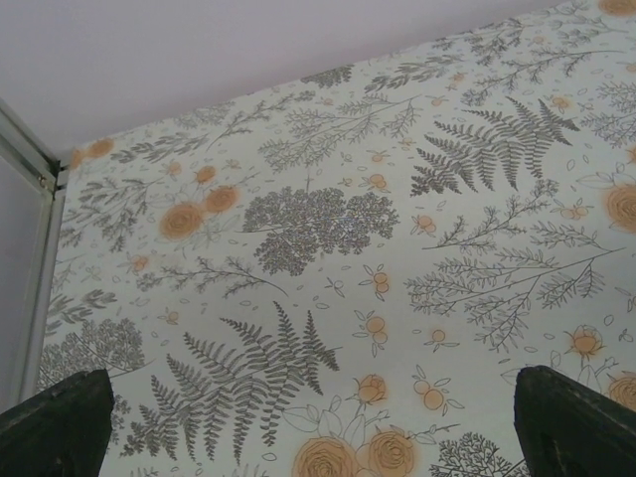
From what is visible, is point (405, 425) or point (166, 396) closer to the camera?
point (405, 425)

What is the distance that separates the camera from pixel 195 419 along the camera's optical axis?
0.287 m

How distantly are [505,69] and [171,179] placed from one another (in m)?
0.346

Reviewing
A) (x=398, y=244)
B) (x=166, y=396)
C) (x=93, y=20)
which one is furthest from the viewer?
(x=93, y=20)

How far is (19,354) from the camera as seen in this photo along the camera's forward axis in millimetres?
364

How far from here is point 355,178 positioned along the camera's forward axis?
1.249 ft

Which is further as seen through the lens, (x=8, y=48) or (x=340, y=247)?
(x=8, y=48)

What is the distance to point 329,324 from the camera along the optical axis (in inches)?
12.19

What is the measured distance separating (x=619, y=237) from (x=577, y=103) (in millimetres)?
141

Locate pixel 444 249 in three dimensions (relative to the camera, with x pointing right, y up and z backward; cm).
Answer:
(9.5, -0.9, -32.8)

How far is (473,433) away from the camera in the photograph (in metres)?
0.259

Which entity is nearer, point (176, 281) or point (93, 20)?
point (176, 281)

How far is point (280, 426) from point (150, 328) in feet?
0.426

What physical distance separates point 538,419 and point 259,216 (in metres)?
0.308

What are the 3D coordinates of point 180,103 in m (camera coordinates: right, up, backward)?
(-0.155, 0.151, -0.476)

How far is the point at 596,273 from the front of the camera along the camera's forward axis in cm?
30.0

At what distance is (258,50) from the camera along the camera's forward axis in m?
0.450

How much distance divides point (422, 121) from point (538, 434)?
0.355 meters

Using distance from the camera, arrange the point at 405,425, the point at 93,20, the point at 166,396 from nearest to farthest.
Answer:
the point at 405,425 → the point at 166,396 → the point at 93,20

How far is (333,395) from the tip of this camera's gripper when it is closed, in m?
0.200

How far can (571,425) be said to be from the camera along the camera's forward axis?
0.075 metres

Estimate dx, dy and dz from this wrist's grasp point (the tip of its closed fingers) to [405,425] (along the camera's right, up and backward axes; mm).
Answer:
(55, -81, -171)

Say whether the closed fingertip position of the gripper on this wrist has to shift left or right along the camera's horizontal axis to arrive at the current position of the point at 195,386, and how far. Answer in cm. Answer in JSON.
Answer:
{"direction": "left", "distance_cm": 8.5}

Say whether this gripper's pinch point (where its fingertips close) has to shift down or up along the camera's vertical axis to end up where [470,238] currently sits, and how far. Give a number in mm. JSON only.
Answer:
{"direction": "up", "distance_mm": 35}

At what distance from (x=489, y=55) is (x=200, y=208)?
328 mm

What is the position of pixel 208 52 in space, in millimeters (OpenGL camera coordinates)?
(-114, 193, -440)

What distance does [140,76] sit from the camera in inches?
17.38
